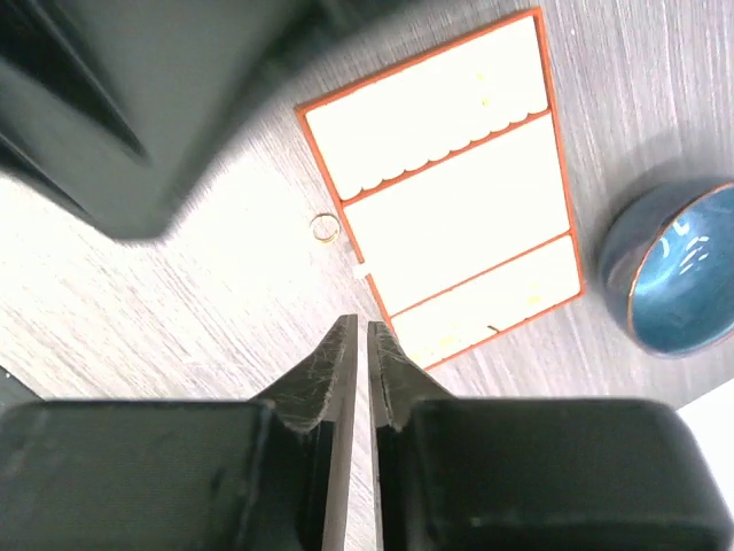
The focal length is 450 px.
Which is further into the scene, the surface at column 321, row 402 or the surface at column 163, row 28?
It would be the surface at column 321, row 402.
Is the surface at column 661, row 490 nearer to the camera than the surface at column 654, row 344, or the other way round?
That's the surface at column 661, row 490.
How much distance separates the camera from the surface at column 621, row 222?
340 millimetres from the camera.
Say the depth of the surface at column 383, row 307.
Somewhere near 318 millimetres.
